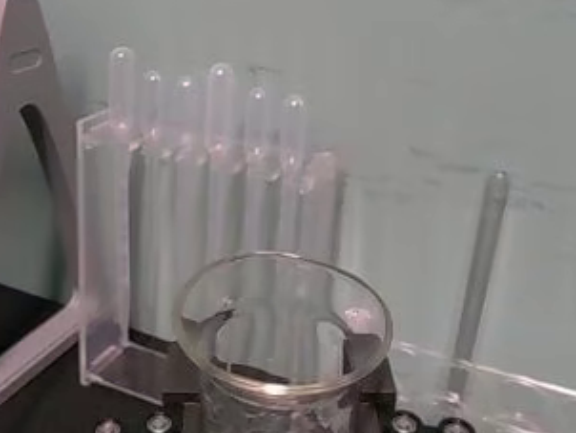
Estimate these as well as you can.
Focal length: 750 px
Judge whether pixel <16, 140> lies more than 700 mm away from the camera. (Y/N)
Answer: N
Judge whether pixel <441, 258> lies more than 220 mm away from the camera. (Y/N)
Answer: Y
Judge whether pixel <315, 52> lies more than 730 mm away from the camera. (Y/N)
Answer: N
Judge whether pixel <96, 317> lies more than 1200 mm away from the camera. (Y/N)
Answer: N
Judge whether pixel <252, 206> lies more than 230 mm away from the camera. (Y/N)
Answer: Y
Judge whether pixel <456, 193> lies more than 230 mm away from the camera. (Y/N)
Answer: Y
